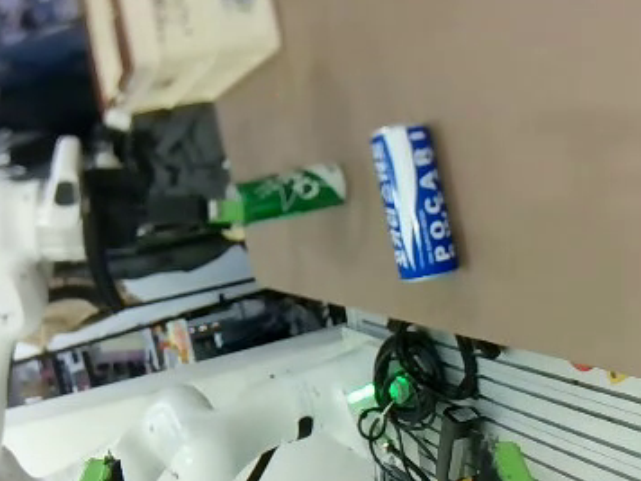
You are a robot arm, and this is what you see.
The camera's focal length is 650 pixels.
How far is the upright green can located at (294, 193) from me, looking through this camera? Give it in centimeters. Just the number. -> 72.7
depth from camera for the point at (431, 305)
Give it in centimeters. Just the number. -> 63.7
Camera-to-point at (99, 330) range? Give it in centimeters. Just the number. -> 235.9
